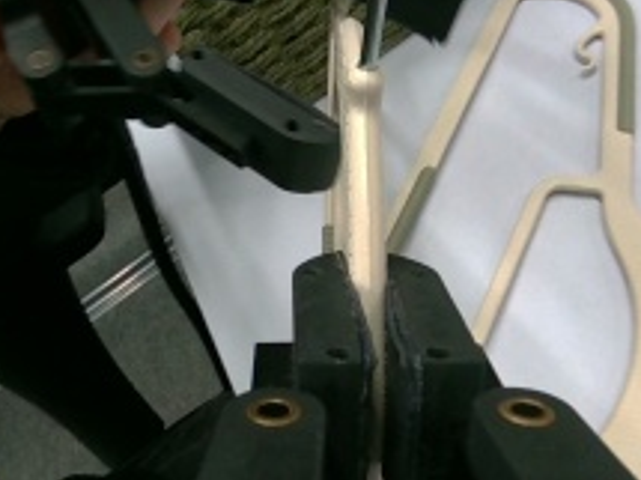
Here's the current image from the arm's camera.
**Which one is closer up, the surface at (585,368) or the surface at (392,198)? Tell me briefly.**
The surface at (585,368) is nearer.

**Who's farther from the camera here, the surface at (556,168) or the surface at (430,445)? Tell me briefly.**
the surface at (556,168)

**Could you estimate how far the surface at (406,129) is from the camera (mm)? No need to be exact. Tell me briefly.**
Its depth is about 315 millimeters.

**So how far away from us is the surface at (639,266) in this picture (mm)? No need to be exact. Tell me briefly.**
Close to 216 millimeters.

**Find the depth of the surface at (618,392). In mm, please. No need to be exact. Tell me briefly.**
The camera is 194 millimeters from the surface at (618,392).

